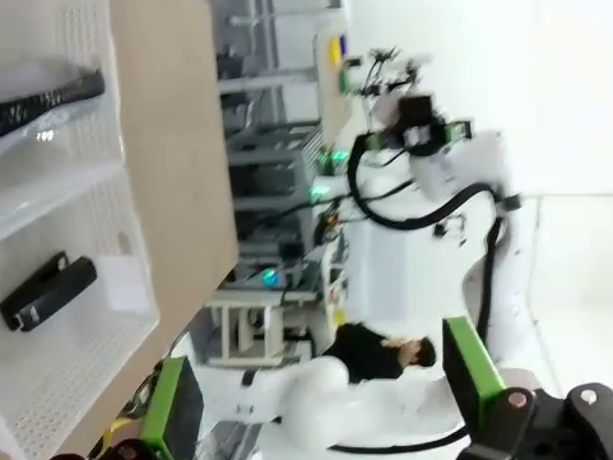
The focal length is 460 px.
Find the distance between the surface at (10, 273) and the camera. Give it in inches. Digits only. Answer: 16.3
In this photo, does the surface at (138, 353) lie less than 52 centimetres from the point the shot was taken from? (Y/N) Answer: N.
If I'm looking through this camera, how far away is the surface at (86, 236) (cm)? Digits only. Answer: 54.3
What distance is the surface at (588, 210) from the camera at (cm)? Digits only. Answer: 367.0
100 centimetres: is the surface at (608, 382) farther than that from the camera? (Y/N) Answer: Y.
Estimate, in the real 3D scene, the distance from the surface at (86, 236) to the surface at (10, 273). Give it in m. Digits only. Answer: 0.136
